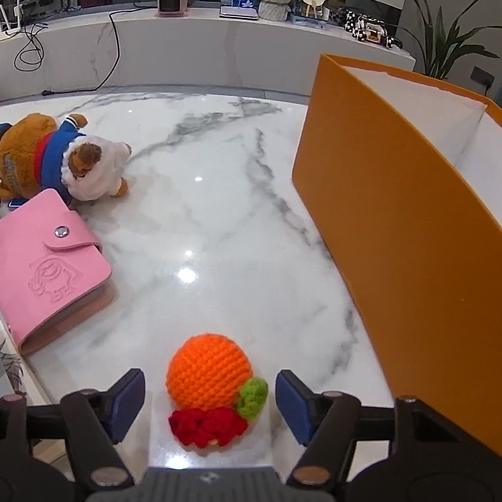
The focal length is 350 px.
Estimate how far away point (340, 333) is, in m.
0.204
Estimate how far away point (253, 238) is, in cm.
24.2
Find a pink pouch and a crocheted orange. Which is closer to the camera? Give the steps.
Pink pouch: at (49, 272), depth ≈ 19.2 cm
Crocheted orange: at (206, 376), depth ≈ 14.7 cm
Compare the depths: 14.7 < 19.2
Closer: crocheted orange
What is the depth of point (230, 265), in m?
0.228
